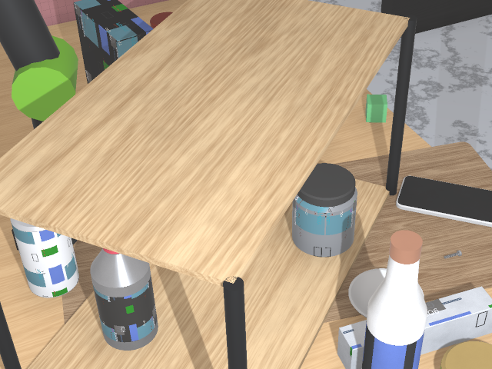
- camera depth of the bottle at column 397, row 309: 77.3 centimeters
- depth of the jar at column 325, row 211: 99.7 centimeters
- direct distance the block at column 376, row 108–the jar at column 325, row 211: 36.2 centimeters
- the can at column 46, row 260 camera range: 97.3 centimeters
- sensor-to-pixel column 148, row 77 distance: 89.6 centimeters
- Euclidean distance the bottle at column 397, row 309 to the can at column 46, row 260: 44.4 centimeters
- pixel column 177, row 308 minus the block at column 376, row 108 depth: -31.4 centimeters
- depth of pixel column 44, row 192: 73.4 centimeters
